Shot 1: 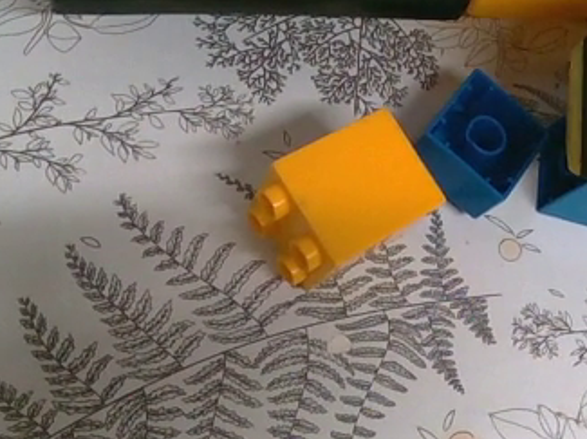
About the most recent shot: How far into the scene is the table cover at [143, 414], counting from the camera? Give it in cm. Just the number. 18.6
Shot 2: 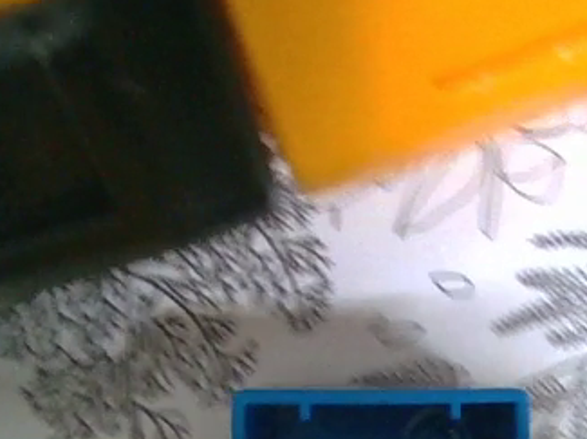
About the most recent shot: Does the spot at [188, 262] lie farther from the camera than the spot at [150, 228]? Yes.
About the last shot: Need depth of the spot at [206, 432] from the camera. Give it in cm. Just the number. 9.8
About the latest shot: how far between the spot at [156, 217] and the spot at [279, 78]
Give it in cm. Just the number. 1.9
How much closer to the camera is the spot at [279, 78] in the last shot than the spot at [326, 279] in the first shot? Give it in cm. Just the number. 14.6
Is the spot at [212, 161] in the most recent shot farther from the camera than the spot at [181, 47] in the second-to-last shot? No.
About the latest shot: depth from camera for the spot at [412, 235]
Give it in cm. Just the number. 10.0
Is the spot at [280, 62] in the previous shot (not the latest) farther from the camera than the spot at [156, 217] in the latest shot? Yes.
